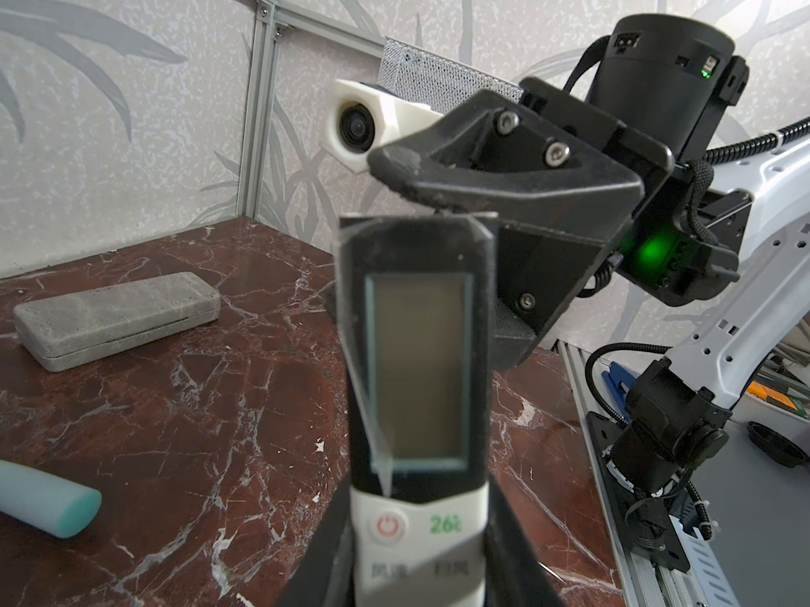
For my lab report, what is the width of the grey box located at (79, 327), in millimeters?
Approximately 71 millimeters.
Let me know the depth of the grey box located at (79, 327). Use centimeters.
Approximately 32.3 centimeters.
